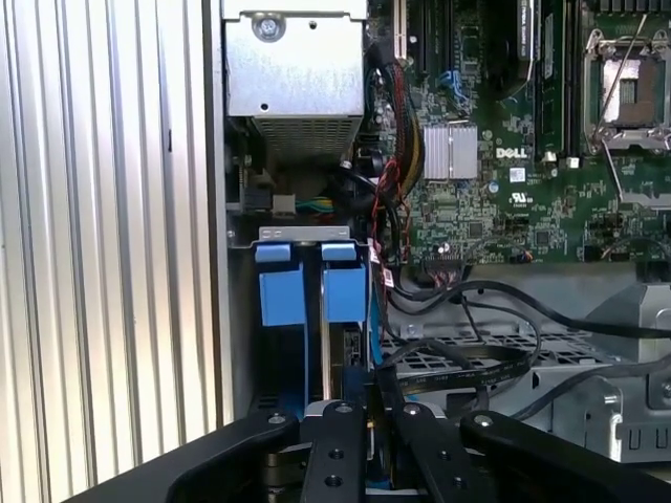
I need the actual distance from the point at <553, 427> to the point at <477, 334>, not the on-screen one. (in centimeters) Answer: Around 9.2 centimeters
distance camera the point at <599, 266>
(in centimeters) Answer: Around 36.5 centimeters
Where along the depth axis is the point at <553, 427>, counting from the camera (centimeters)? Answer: Around 27.3 centimeters
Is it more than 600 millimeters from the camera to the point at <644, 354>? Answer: No
